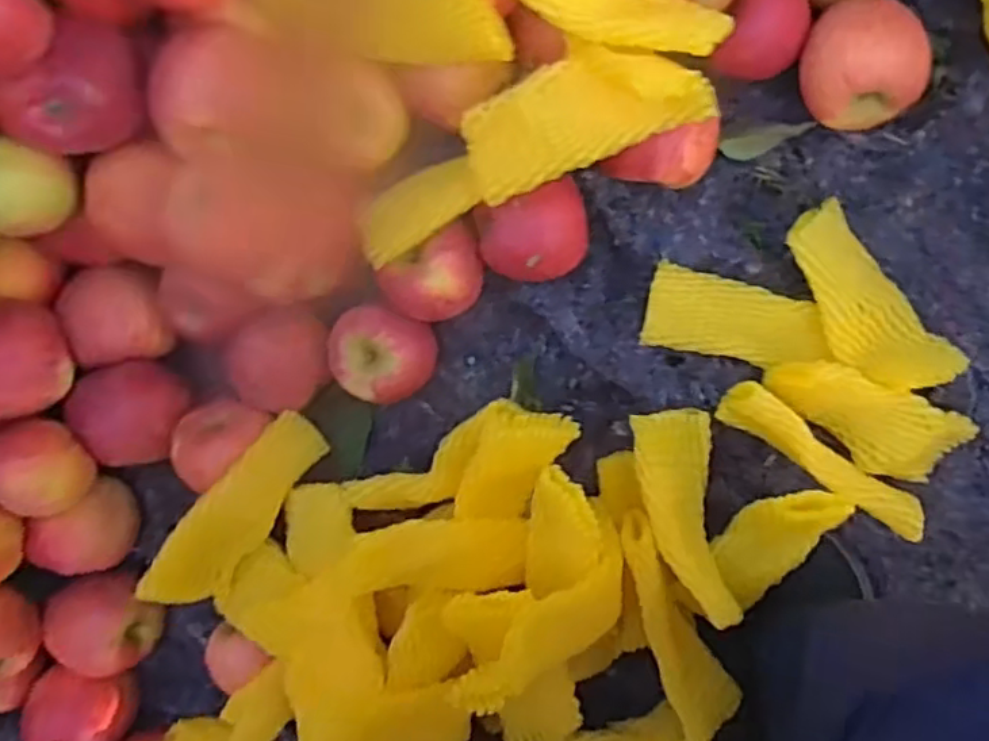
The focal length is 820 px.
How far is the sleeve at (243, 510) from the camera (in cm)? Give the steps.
Edges: (312, 423), (155, 604)
Physical size ≈ 17.7 cm
Apparent size = √((312 - 155)² + (604 - 423)²) = 240 px
Distance = focal length × physical size / apparent size = 820 × 17.7 / 240 = 60.5 cm
